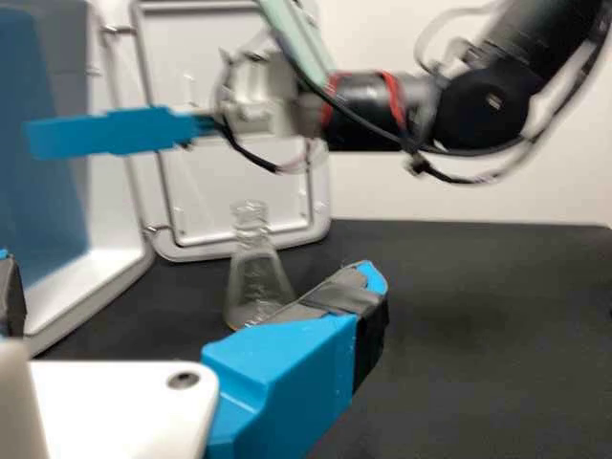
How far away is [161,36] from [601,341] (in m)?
0.590

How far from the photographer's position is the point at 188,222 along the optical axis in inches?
25.46

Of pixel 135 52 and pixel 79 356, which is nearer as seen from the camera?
pixel 79 356

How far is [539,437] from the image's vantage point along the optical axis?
306mm

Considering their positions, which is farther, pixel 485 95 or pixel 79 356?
pixel 79 356

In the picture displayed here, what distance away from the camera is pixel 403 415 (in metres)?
0.333

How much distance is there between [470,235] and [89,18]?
1.979ft

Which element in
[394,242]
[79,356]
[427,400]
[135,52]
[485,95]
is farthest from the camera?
[394,242]

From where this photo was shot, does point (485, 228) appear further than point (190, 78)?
Yes

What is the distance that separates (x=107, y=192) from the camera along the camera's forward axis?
1.984 ft

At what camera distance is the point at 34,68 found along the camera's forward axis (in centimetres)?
51.4

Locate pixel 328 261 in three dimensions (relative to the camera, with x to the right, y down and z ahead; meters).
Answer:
(0.036, 0.044, 0.620)

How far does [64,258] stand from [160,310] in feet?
0.612

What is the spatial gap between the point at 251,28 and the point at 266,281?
0.336m

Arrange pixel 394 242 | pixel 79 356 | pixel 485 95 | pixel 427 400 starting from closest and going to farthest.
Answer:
1. pixel 485 95
2. pixel 427 400
3. pixel 79 356
4. pixel 394 242

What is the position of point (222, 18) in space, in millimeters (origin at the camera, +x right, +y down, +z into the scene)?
(-103, -269, 548)

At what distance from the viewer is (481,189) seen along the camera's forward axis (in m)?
0.727

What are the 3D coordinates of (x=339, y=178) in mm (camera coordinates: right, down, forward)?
(66, -97, 781)

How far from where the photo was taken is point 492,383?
1.179 ft

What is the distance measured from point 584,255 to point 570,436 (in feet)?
1.166

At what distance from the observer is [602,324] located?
16.89 inches

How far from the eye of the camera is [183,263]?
65.5cm

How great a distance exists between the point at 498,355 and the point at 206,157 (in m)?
0.450
